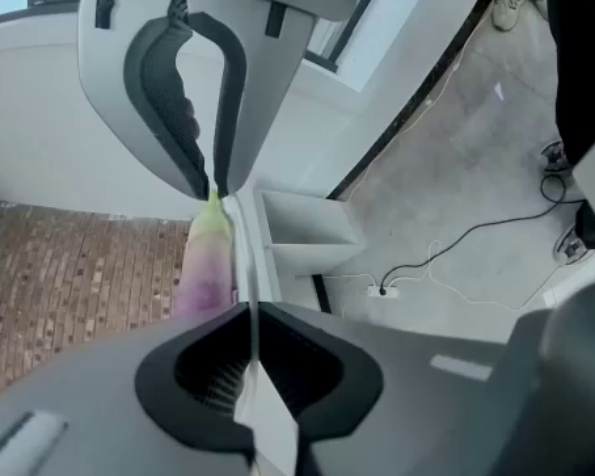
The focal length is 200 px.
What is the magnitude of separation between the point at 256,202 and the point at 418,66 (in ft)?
3.232

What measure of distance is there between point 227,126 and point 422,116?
3.884 feet

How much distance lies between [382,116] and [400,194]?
40.8cm

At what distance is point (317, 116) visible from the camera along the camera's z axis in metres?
0.772

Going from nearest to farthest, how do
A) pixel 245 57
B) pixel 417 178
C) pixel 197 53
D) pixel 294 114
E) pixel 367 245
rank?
pixel 245 57 < pixel 197 53 < pixel 294 114 < pixel 417 178 < pixel 367 245

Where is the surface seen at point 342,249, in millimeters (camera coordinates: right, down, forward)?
(247, 66, 1099)

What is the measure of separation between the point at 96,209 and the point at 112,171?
39.2 centimetres

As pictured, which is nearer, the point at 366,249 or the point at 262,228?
the point at 262,228

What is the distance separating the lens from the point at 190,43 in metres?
0.376

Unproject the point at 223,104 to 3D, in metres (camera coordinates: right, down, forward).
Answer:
(-0.028, -0.053, 0.064)

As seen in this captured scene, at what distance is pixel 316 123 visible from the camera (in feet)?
2.642

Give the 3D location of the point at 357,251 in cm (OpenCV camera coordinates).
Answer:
(35.3, 8.0, 118.7)

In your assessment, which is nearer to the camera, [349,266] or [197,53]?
[197,53]

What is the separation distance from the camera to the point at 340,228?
1.140m

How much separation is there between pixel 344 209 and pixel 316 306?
26.30 inches

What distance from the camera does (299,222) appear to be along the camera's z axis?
1.129 metres

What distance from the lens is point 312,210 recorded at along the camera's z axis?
1.085 metres

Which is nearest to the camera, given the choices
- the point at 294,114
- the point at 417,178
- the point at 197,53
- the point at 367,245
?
the point at 197,53

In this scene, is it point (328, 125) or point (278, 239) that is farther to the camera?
point (278, 239)

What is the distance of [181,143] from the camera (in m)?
0.071

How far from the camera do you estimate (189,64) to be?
0.433 metres

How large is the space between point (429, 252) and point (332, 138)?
2.320 feet

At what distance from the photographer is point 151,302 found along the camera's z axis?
0.868 m
